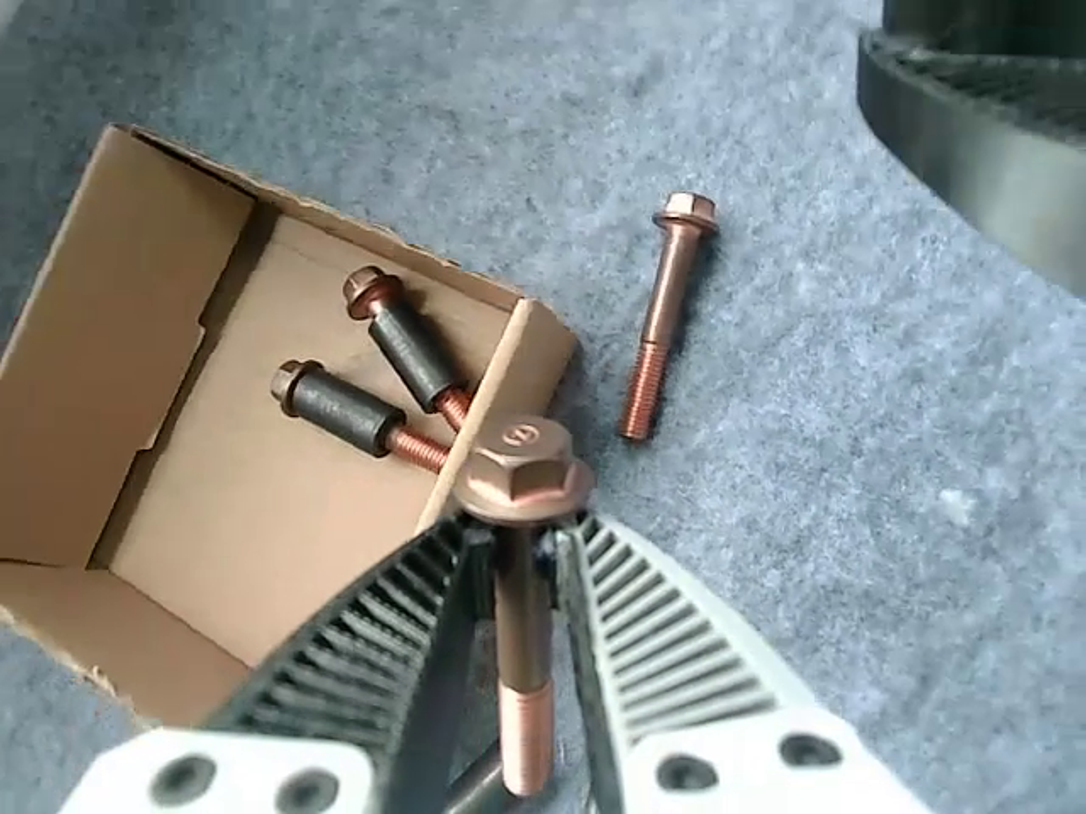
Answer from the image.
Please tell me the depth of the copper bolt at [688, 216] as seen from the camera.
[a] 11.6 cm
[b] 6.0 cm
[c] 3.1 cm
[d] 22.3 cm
d
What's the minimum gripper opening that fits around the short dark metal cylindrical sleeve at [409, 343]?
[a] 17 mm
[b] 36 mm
a
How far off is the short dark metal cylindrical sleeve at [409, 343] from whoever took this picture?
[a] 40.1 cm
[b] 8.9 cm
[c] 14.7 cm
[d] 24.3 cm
d
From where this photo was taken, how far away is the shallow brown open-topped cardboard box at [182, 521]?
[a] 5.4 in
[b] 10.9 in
b
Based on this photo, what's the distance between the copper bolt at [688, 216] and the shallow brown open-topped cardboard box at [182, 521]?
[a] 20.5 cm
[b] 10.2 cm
a
